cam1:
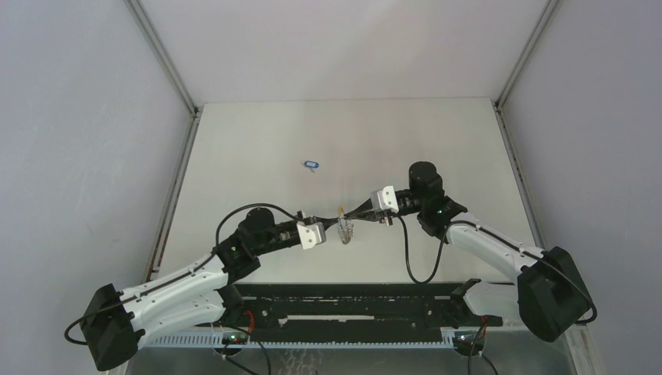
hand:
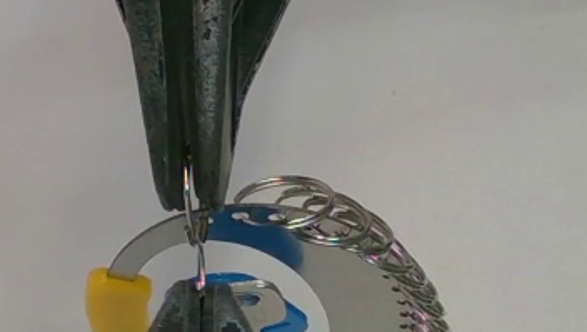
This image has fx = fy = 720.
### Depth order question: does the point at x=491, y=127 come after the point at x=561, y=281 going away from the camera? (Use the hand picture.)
Yep.

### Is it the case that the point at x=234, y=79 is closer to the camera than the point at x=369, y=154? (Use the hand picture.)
Yep.

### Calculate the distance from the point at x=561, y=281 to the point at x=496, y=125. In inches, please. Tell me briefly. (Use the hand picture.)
Best guess: 3.5 inches.

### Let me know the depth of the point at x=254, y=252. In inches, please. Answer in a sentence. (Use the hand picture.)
I'd estimate 6.5 inches.

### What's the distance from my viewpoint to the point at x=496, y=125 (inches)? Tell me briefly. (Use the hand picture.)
Depth: 14.6 inches.

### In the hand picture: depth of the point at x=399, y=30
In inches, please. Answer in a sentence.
The point at x=399, y=30 sits about 16.9 inches away.

